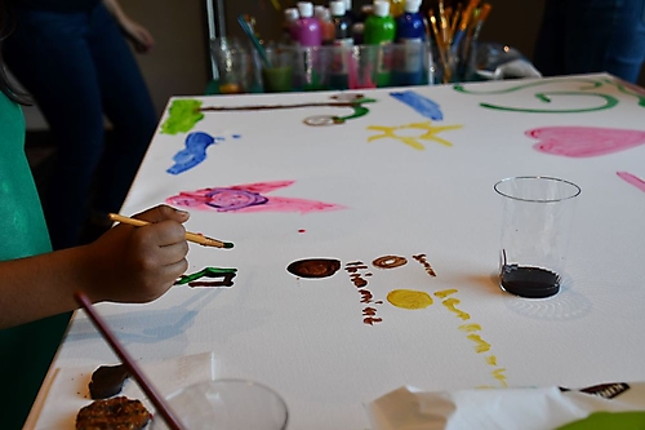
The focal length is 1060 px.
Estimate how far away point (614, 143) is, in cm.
155.1
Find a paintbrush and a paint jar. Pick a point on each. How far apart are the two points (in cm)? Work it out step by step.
Paintbrush: at (187, 233), depth ≈ 115.4 cm
Paint jar: at (534, 234), depth ≈ 119.5 cm
Gap across the image ≈ 38.6 cm
Depth gap = 119.5 - 115.4 = 4.1 cm
Total distance = √(gap across the image² + depth gap²) = √(38.6² + 4.1²) = 38.8 cm
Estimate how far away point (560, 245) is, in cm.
119.8
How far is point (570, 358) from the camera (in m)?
1.061
